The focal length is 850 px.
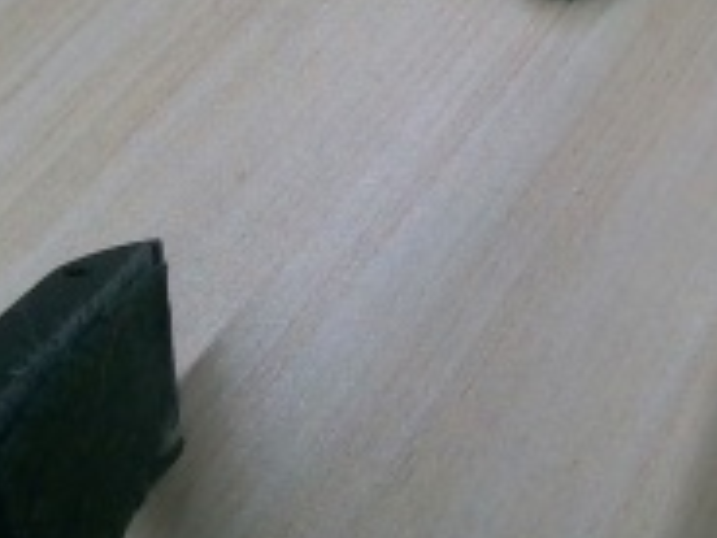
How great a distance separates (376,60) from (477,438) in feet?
0.196

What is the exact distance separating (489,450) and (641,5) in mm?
75

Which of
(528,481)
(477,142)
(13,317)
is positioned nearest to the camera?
(13,317)

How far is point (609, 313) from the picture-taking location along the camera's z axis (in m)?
0.108

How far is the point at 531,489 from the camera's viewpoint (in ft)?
0.325

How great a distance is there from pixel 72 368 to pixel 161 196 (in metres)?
0.052

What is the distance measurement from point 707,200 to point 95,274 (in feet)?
0.263

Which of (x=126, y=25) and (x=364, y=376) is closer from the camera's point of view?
(x=364, y=376)

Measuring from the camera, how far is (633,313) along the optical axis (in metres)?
0.107

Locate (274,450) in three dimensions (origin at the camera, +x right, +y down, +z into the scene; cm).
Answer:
(-1.0, 2.2, 10.4)

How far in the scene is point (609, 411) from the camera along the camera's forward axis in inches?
4.03

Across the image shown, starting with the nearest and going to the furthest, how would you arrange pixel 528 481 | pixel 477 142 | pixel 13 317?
1. pixel 13 317
2. pixel 528 481
3. pixel 477 142

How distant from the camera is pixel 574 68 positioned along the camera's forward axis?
0.410 ft

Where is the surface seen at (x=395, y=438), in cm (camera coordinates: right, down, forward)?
(0.5, 2.0, 10.3)

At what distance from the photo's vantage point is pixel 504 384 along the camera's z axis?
10.5 cm

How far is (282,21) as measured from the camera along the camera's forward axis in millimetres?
133

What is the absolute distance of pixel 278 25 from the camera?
5.22 inches

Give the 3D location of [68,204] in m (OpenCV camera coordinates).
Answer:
(-0.040, -0.009, 0.121)

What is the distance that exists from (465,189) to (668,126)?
3.2cm

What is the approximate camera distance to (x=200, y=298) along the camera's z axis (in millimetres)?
113

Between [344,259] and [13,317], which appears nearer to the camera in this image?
[13,317]

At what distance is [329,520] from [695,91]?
0.080 metres
